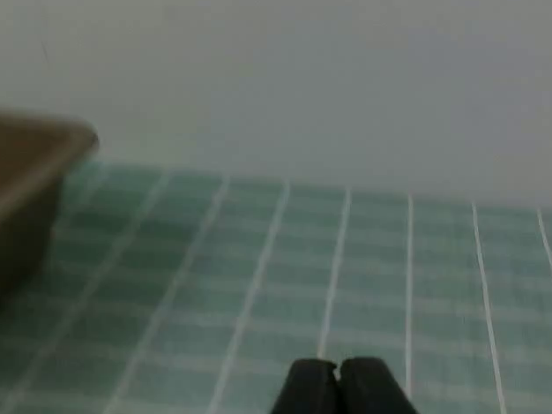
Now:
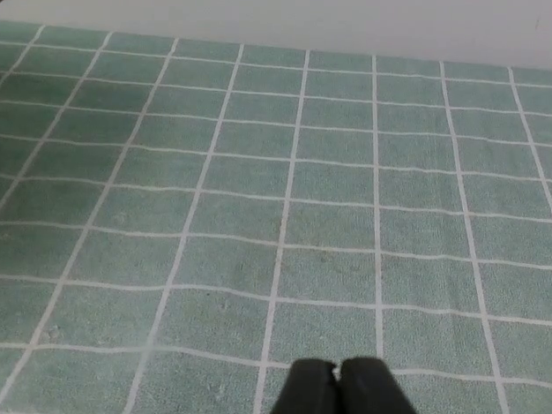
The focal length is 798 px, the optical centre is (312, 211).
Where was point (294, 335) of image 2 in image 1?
out of view
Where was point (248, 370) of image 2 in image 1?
out of view
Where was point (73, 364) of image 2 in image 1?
out of view
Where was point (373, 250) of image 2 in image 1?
hidden
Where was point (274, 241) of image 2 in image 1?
hidden
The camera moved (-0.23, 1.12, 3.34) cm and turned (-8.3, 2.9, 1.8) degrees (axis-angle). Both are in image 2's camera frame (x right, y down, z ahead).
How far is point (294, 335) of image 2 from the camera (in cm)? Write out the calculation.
Match in image 1: out of view, so can't triangulate
Depth by eye ≈ 34.7 cm
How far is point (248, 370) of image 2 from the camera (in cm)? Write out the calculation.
Match in image 1: out of view, so can't triangulate
Depth by eye ≈ 33.0 cm
